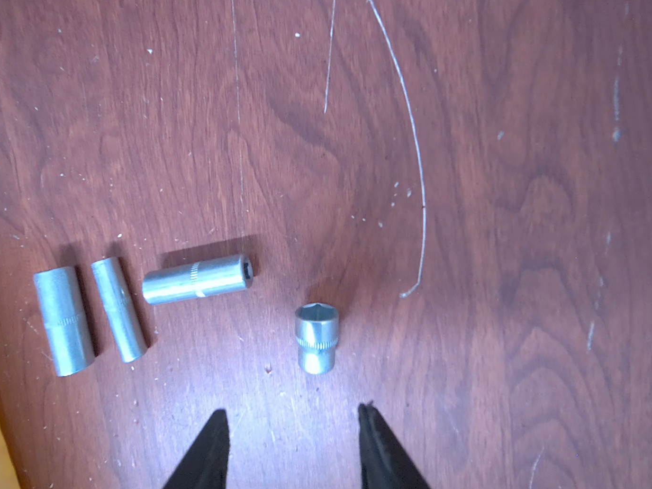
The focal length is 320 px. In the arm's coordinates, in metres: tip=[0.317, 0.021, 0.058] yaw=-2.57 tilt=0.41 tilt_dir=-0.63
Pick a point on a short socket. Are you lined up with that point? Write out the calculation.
Short socket: at (316, 345)
Where the gripper would land: (316, 375)
Error right in the picture ≈ 0.001 m
Error up in the picture ≈ 0.012 m
Picture right, in the arm's axes = (cos(yaw), sin(yaw)) = (cos(-2.57), sin(-2.57)) = (-0.841, -0.541)
Picture up, in the arm's axes = (-sin(yaw), cos(yaw)) = (0.541, -0.841)
Move = error right × picture right + error up × picture up = 0.001 × (-0.841, -0.541) + 0.012 × (0.541, -0.841) = (0.006, -0.011) m
Target = tip + move = (0.317, 0.021) + (0.006, -0.011) = (0.323, 0.010) m
Length of the move = √(0.006² + (-0.011)²) = 0.013 m
Lined up (within 0.02 m)? 0.013 < 0.02, so yes
